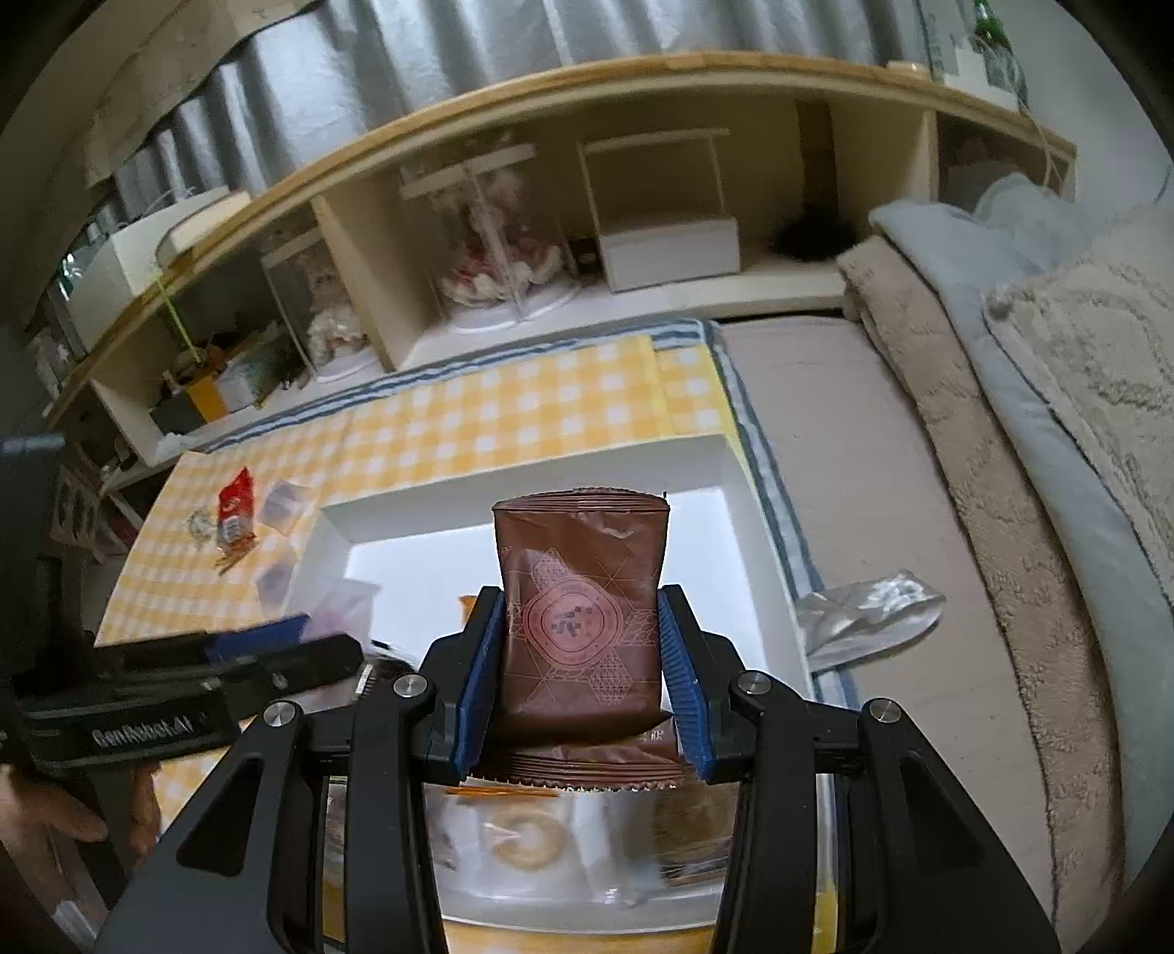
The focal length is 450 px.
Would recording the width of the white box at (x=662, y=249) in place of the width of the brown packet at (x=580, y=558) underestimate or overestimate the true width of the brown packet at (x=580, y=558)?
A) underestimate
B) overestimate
B
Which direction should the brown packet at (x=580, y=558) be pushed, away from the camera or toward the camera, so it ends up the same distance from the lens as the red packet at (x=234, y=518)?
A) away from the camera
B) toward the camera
A
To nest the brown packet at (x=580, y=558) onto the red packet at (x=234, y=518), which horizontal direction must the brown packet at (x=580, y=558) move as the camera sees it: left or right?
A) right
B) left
B
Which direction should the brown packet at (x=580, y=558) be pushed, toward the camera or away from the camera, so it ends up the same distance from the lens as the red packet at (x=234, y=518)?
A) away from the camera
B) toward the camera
A
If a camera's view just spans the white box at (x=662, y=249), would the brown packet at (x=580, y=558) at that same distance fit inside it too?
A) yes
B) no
A
